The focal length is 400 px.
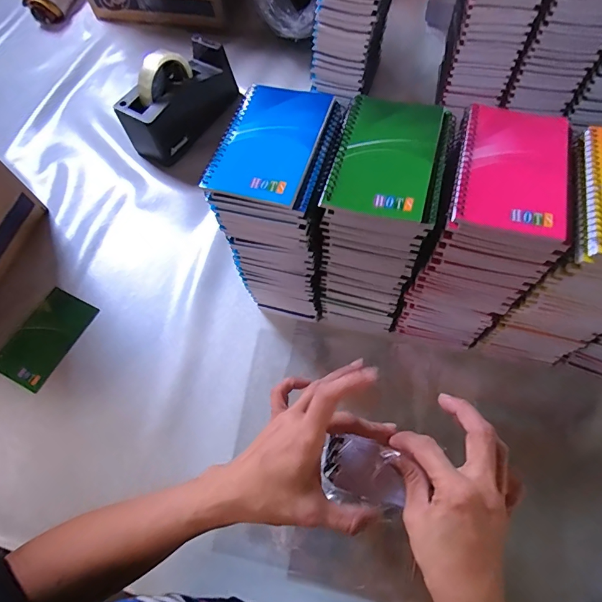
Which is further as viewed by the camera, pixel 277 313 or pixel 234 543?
pixel 277 313

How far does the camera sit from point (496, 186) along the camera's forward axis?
12.53 inches

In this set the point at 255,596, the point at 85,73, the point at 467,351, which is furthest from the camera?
the point at 85,73

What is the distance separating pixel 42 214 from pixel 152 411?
1.179 feet

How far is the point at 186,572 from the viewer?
0.411 metres

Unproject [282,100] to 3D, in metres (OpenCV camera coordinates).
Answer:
(-0.017, -0.187, 0.371)

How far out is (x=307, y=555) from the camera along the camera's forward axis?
1.381ft

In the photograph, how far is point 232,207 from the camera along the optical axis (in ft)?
1.136

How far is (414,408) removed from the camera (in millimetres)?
481

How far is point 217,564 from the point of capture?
0.416 metres

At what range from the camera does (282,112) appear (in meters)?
0.362

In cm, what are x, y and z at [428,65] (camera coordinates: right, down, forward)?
(22.1, -40.6, 68.6)

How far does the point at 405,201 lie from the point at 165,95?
0.453m

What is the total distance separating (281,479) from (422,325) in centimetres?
26.1

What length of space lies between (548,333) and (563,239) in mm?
162

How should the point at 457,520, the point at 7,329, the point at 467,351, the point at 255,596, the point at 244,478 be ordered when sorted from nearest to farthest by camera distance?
the point at 457,520 < the point at 244,478 < the point at 255,596 < the point at 467,351 < the point at 7,329

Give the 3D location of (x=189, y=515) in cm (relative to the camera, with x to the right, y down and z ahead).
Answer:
(-8.2, 15.8, 29.2)

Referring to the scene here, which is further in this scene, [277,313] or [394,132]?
[277,313]

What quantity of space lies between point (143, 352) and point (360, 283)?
0.302 metres

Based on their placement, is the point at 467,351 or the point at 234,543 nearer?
the point at 234,543

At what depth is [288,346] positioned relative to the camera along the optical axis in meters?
0.528

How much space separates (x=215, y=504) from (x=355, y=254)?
0.801 feet

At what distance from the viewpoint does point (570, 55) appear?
536mm
